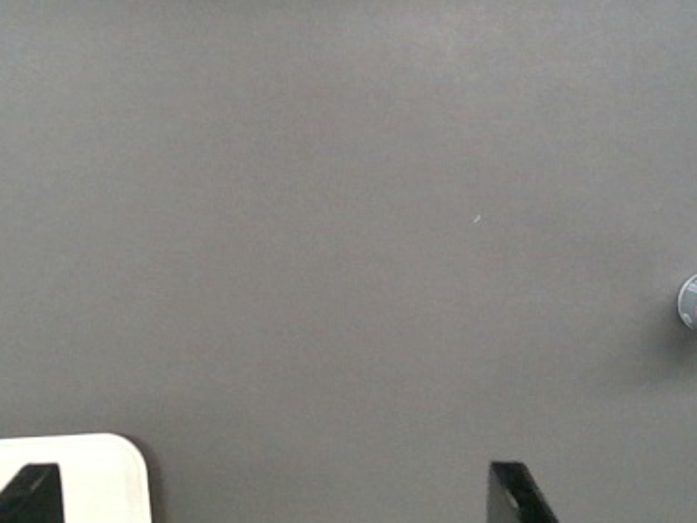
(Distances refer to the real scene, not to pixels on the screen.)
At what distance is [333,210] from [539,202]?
16.6 cm

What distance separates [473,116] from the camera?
1.896 ft

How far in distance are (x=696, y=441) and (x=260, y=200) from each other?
41.3 cm

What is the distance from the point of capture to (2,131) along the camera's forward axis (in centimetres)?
55.9

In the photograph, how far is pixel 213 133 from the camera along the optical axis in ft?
1.864

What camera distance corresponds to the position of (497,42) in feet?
1.878

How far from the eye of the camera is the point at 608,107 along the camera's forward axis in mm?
583

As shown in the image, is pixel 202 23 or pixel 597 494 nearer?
pixel 202 23

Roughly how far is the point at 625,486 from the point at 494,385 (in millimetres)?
141

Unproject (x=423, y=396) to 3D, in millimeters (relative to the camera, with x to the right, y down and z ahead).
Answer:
(61, 111, 602)

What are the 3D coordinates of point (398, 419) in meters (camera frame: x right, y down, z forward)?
(0.041, 0.130, 0.603)

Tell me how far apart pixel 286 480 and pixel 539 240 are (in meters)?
0.287

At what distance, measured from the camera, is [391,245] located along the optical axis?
58.6cm

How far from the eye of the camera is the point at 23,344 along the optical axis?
0.578 metres

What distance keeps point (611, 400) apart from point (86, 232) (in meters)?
0.452

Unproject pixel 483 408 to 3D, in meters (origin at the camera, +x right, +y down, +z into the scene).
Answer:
(0.110, 0.120, 0.606)

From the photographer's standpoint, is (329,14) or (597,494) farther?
(597,494)

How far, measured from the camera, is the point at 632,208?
23.36 inches

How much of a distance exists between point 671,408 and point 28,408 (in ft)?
1.742

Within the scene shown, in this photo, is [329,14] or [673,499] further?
[673,499]

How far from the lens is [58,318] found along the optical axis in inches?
22.74
